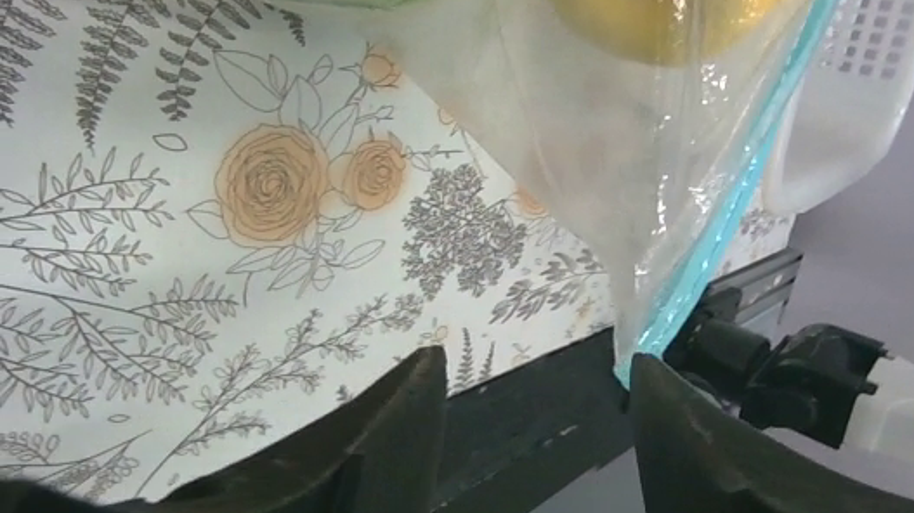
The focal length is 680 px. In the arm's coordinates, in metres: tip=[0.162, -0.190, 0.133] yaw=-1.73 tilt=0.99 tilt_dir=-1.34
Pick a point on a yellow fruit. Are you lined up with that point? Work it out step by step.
Yellow fruit: pixel (652, 2)
Going straight down, the gripper lands at: (226, 221)
Error right in the picture ≈ 0.028 m
Error up in the picture ≈ 0.071 m
Picture right, in the arm's axes = (cos(yaw), sin(yaw)) = (cos(-1.73), sin(-1.73)) = (-0.159, -0.987)
Picture up, in the arm's axes = (-sin(yaw), cos(yaw)) = (0.987, -0.159)
Move = error right × picture right + error up × picture up = 0.028 × (-0.159, -0.987) + 0.071 × (0.987, -0.159) = (0.066, -0.039) m
New position = tip + move = (0.162, -0.190) + (0.066, -0.039) = (0.228, -0.229) m
Length of the move = √(0.066² + (-0.039)²) = 0.077 m
Lined up (within 0.02 m)? 0.077 ≥ 0.02, so no
